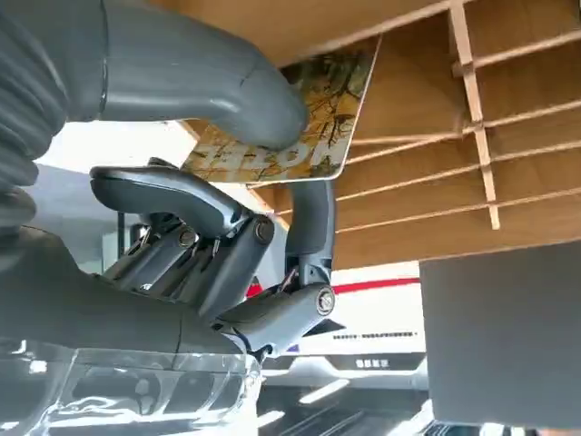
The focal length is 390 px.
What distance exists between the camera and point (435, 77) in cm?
15.6

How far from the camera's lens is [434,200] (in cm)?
21.0

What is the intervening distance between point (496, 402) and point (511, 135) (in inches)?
7.03

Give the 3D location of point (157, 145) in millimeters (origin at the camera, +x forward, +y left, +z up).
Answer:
(359, 120, 65)

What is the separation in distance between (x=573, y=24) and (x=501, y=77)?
3.6 cm

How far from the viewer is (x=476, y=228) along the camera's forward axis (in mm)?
219

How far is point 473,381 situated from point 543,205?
128 mm

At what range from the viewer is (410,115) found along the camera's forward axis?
0.158 meters

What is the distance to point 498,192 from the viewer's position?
19.5cm

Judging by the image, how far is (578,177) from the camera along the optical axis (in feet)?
0.590

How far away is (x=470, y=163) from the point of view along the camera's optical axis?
0.179m

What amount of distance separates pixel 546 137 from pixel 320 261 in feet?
0.363

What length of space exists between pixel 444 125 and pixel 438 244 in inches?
3.77

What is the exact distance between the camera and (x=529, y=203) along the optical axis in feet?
0.682

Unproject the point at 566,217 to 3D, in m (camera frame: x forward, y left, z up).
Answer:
(0.198, -0.143, 0.000)

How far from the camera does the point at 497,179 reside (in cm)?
19.6

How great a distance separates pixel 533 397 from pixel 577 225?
11.7 centimetres

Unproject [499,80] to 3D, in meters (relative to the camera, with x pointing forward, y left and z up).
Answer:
(0.151, -0.082, 0.054)
